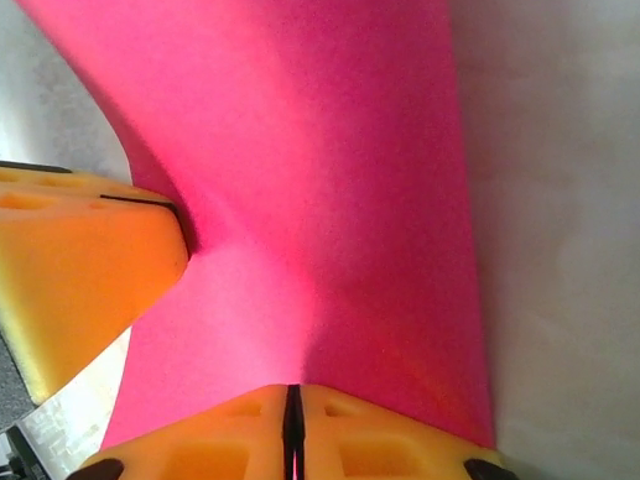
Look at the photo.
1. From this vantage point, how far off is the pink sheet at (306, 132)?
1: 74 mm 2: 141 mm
1
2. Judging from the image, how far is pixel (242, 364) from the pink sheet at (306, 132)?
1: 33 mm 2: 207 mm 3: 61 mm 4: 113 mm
3
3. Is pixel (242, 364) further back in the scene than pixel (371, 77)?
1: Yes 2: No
1
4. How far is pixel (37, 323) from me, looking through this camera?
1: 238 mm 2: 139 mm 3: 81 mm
3
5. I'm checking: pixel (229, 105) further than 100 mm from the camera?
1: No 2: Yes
1
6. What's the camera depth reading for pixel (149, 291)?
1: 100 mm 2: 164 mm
1
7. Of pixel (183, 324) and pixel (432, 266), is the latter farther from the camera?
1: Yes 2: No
2
